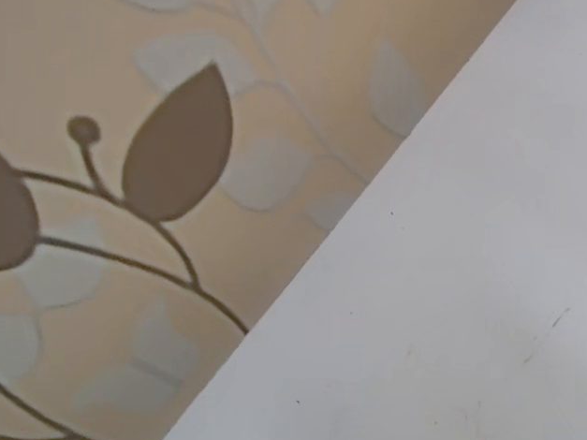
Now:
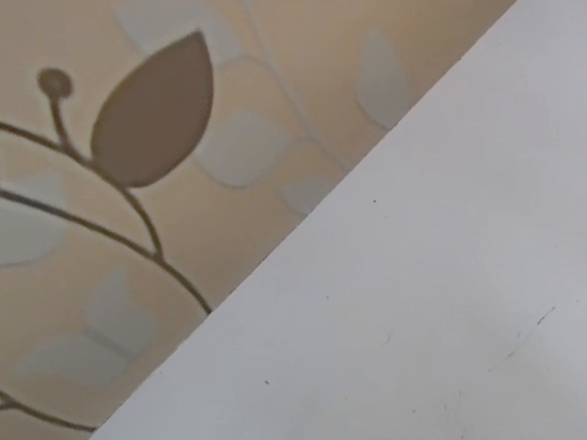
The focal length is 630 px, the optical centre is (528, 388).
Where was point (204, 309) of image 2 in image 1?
[241, 330]
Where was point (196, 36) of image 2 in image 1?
[211, 69]
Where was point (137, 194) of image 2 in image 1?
[169, 227]
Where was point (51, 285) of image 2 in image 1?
[98, 321]
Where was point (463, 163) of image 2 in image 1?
[475, 166]
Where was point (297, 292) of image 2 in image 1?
[322, 310]
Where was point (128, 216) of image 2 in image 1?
[163, 249]
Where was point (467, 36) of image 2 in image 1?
[478, 35]
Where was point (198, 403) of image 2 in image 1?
[236, 425]
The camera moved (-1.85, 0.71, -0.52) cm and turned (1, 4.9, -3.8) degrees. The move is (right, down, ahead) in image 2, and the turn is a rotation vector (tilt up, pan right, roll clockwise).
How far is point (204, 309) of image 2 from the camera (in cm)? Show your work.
In image 1: (241, 330)
Lens distortion: small
Corrected for the turn = (241, 330) rotated by (-1, -4.9, 3.8) degrees = (178, 317)
Parallax in x = 178 - 204 = -26 px
Pixels from centre = 178 - 528 = -350 px
Depth = (focal length × move right - pixels from centre × move ahead) / parallax = (630 × (-1.85) - (-350) × (-0.52)) / (-26) = (-1165.5 - 182) / (-26) = -1347.5 / (-26) = 51.8 cm
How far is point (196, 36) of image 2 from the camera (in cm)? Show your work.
In image 1: (211, 69)
Lens distortion: small, but non-square pixels can throw off triangulation
Estimated depth ≈ 42.6 cm
